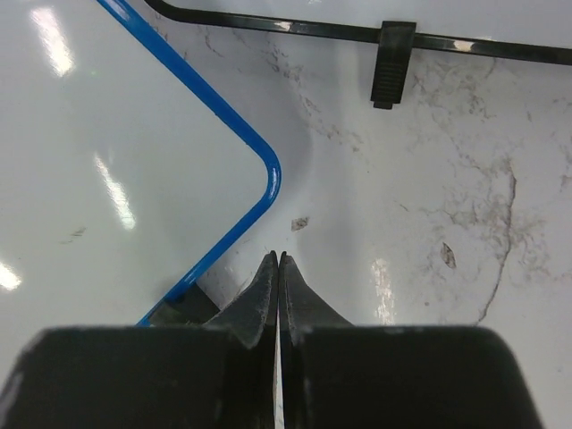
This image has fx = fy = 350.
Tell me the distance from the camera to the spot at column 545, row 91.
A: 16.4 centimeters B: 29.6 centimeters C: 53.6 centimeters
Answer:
A
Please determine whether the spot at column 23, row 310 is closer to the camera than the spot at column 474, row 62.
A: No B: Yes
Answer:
A
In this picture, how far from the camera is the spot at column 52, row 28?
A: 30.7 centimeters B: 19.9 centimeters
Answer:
B
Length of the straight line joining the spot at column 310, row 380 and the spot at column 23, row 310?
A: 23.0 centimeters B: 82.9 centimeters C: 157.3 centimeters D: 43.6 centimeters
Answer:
A
